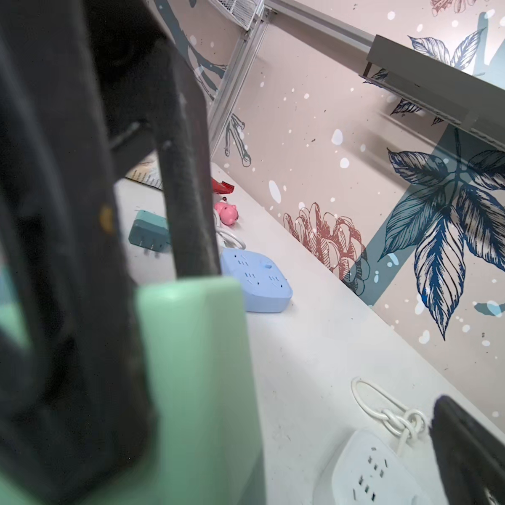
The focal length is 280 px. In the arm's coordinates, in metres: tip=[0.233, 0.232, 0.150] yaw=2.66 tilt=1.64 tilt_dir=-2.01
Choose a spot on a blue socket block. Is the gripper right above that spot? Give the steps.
Blue socket block: pixel (264, 285)
Where the gripper would land: below the picture
Offset right in the picture ≈ 0.025 m
Offset up in the picture ≈ 0.267 m
Picture right, in the arm's axes = (cos(yaw), sin(yaw)) = (cos(2.66), sin(2.66)) = (-0.886, 0.463)
Picture up, in the arm's axes = (-sin(yaw), cos(yaw)) = (-0.463, -0.886)
Move = offset right × picture right + offset up × picture up = 0.025 × (-0.886, 0.463) + 0.267 × (-0.463, -0.886) = (-0.146, -0.225) m
Target = tip + move = (0.233, 0.232) + (-0.146, -0.225) = (0.087, 0.007) m
Distance to move = √((-0.146)² + (-0.225)²) = 0.268 m
Lined up (within 0.02 m)? 0.268 ≥ 0.02, so no
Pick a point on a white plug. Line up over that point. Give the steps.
White plug: pixel (365, 476)
Where the gripper would land: below the picture
Offset right in the picture ≈ 0.141 m
Offset up in the picture ≈ 0.080 m
Picture right, in the arm's axes = (cos(yaw), sin(yaw)) = (cos(2.66), sin(2.66)) = (-0.886, 0.463)
Picture up, in the arm's axes = (-sin(yaw), cos(yaw)) = (-0.463, -0.886)
Move = offset right × picture right + offset up × picture up = 0.141 × (-0.886, 0.463) + 0.080 × (-0.463, -0.886) = (-0.162, -0.006) m
Target = tip + move = (0.233, 0.232) + (-0.162, -0.006) = (0.071, 0.226) m
Distance to move = √((-0.162)² + (-0.006)²) = 0.162 m
Lined up already (within 0.02 m)? 0.162 ≥ 0.02, so no
